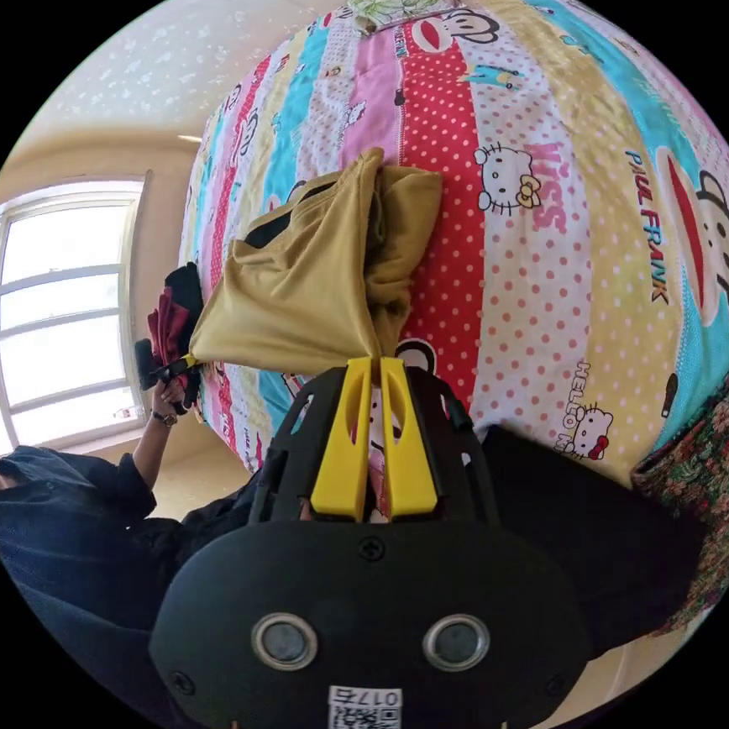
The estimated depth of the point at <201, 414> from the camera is 97.9 centimeters.
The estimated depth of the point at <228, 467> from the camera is 164.0 centimeters.
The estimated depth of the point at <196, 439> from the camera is 168.4 centimeters.
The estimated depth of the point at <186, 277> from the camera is 74.4 centimeters.
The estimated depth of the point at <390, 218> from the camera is 22.3 centimeters.
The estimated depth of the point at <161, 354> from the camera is 65.6 centimeters.
